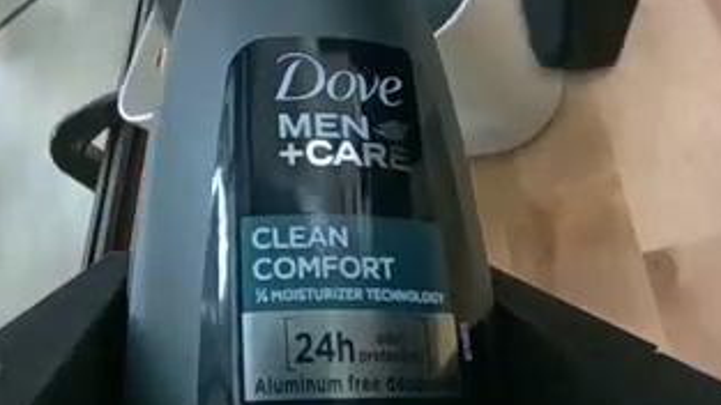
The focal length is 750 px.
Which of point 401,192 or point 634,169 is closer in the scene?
point 401,192

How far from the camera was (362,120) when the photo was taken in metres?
0.086

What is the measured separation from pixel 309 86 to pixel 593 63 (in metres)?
0.030

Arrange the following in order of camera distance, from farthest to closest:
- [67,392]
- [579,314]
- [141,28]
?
[141,28] > [579,314] > [67,392]

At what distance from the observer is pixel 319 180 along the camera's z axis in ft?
0.268

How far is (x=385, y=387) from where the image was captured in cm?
7.6

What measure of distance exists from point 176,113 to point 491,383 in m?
0.048

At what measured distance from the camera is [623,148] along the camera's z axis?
28.5cm

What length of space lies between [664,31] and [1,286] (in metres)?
2.388

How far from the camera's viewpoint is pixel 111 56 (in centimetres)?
255.8

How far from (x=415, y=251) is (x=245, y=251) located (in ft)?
0.061

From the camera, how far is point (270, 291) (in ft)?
0.253

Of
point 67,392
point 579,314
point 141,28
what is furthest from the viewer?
point 141,28

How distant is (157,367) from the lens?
78mm

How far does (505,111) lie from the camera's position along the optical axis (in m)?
0.289

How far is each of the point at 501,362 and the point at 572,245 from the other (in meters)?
0.195

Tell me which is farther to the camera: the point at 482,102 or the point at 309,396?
the point at 482,102

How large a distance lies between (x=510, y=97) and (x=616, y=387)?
8.68 inches

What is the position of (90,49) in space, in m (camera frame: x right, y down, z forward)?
(-1.021, -0.581, 2.684)

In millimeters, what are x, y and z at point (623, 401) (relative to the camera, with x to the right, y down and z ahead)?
(23, 18, 73)

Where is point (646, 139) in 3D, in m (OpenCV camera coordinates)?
(0.098, -0.023, 0.282)

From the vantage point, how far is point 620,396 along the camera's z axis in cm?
7.3
